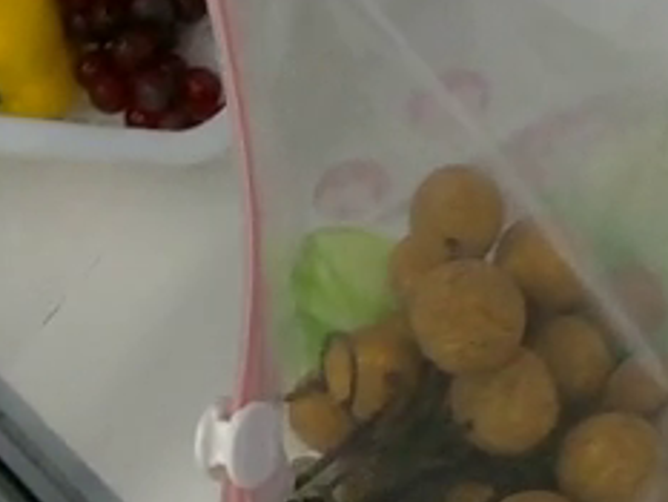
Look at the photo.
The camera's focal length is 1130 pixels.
**Question:** If this photo were rotated 90 degrees counterclockwise, would the tan-brown balls be above or below the white slider?
**Answer:** Above.

**Question:** If the gripper were directly over the white slider but should be over the tan-brown balls, which way should it shift to correct the error, left or right?
**Answer:** Right.

